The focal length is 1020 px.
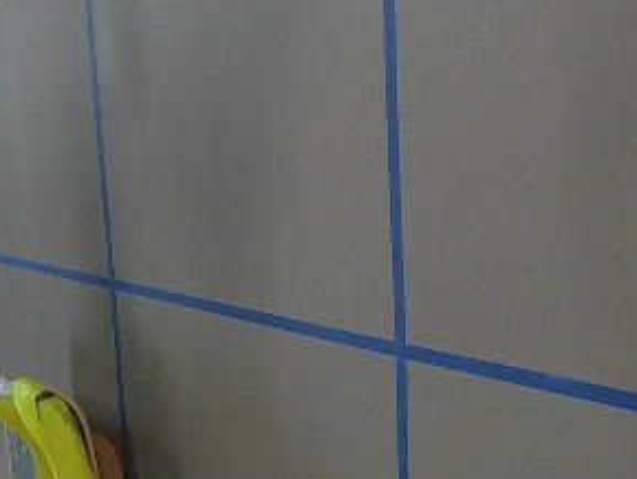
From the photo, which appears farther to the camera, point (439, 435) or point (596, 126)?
point (439, 435)

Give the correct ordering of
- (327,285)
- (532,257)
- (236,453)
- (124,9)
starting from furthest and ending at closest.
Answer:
(124,9) > (236,453) > (327,285) > (532,257)

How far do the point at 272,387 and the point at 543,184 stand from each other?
0.31 meters

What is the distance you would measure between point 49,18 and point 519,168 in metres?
0.60

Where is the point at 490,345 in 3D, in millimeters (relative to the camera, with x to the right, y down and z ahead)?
(100, 62, 588)

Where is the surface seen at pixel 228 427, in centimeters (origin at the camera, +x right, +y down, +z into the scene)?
(-7.4, 15.4, 82.6)

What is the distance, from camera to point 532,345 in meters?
0.56

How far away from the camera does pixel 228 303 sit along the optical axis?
0.81m

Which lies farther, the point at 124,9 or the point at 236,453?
the point at 124,9

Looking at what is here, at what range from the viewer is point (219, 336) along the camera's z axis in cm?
82.3

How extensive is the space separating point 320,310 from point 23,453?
0.48 metres

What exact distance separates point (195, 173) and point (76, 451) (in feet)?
0.96

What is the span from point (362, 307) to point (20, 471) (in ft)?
1.80

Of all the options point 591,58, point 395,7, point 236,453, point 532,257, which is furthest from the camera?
point 236,453

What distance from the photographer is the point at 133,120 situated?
0.89 metres

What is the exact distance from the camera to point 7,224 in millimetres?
1151

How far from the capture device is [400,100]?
2.057 ft

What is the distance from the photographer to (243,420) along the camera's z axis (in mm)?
807

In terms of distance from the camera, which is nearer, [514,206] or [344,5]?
[514,206]

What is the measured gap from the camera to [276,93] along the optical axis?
2.381ft

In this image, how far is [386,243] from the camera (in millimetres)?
651

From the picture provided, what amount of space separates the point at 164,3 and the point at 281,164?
0.628 feet

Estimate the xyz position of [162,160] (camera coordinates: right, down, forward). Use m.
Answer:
(-0.130, -0.065, 0.864)
